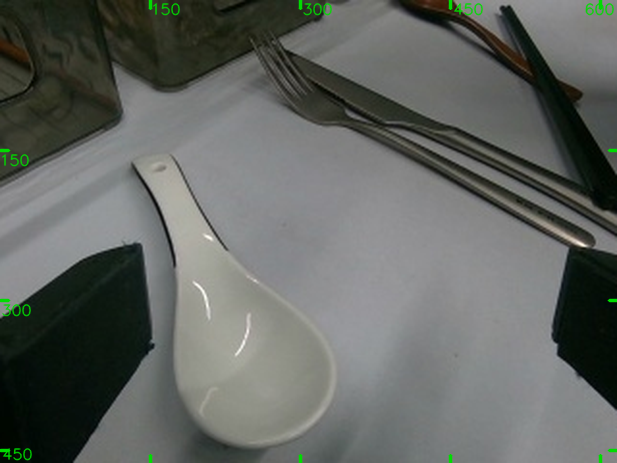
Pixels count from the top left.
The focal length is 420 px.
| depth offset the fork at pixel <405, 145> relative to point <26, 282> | 7 cm |
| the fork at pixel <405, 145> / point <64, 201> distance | 16 cm |
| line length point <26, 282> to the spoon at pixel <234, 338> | 8 cm |
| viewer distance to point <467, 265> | 17 cm |
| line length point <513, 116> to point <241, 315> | 21 cm |
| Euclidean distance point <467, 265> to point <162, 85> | 17 cm |
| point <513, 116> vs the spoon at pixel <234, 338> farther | point <513, 116> |
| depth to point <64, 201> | 17 cm |
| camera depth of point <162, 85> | 22 cm |
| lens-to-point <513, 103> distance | 26 cm |
